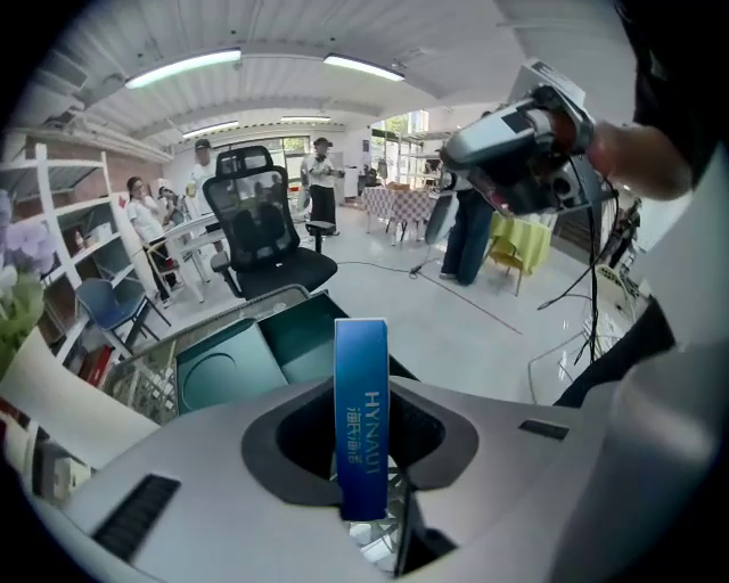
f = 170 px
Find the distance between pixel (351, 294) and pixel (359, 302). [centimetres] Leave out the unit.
13
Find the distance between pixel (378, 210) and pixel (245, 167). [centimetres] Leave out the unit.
186
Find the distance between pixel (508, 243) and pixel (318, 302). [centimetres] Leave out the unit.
196
